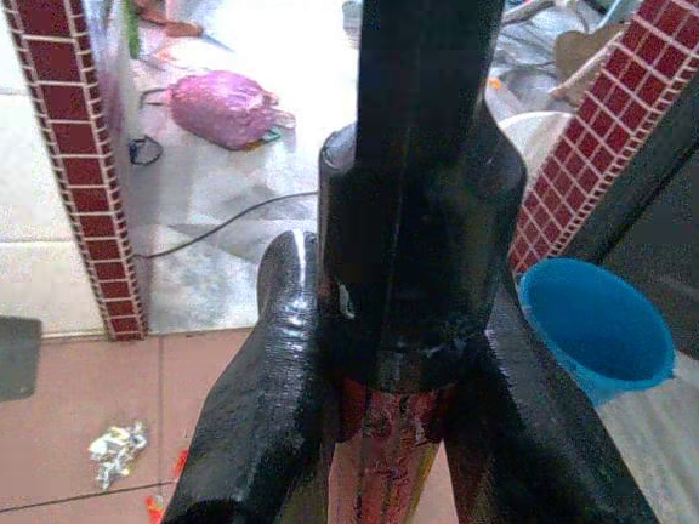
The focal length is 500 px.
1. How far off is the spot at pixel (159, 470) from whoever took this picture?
78.3 centimeters.
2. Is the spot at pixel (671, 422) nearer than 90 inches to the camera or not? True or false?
True.
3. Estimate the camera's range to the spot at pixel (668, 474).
93.6 centimeters.
